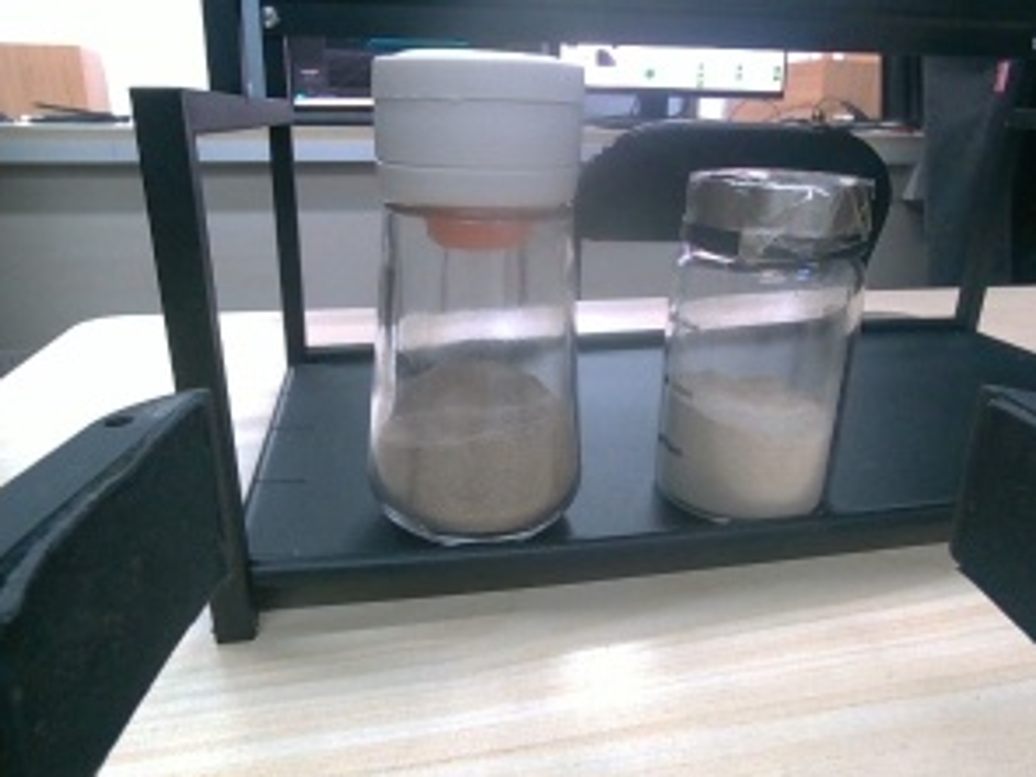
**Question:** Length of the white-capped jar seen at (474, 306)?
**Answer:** I'd put the white-capped jar seen at (474, 306) at 155mm.

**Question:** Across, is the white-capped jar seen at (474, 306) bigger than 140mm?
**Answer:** No

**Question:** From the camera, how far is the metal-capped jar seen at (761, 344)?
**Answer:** Depth: 270mm.

